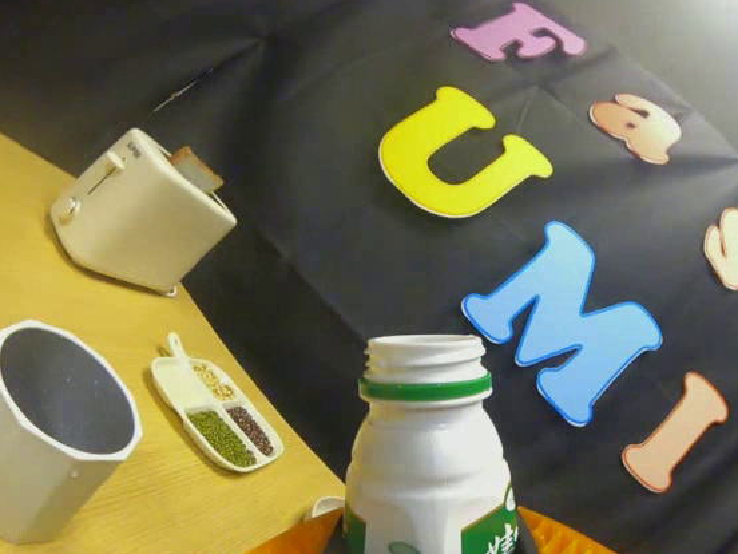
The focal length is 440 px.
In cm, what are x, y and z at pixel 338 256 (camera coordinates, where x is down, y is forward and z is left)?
(-4.2, 75.8, 5.3)

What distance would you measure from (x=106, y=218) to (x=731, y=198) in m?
1.066

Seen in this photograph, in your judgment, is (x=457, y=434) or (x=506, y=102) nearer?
(x=457, y=434)

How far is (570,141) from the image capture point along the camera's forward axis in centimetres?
74.4

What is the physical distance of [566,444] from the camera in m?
0.644

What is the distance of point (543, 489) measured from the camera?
0.633 meters

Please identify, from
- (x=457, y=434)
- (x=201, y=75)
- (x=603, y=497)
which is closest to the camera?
(x=457, y=434)

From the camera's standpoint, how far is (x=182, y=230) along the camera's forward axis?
48.6 cm

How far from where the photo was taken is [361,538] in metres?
0.101

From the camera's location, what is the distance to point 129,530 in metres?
0.180

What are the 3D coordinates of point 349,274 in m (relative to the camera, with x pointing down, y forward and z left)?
(-0.005, 0.750, 0.034)

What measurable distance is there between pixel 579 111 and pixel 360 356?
69.2cm

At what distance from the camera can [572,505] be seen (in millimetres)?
619

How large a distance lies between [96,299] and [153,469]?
9.56 inches

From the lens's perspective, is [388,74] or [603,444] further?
[388,74]

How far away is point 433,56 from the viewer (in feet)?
2.667

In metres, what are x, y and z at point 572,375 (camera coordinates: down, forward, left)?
(0.185, 0.665, -0.343)

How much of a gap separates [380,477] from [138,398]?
0.301m

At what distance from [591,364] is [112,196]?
74.9cm

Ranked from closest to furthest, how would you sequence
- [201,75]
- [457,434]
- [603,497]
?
[457,434], [603,497], [201,75]

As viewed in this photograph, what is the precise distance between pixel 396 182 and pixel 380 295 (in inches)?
9.12

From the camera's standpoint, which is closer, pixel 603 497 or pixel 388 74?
pixel 603 497

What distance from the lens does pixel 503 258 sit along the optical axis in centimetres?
72.1
